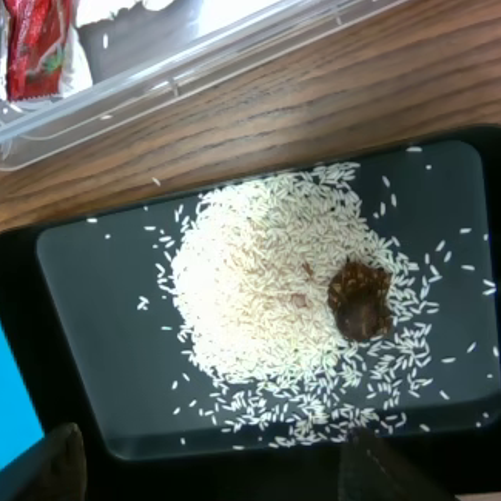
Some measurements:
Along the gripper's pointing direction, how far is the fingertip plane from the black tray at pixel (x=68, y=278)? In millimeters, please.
About 198 millimeters.
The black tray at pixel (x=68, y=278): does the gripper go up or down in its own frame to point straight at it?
Shift down.
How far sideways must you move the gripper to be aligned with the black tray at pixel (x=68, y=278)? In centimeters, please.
Best guess: 8.6 centimeters to the left.
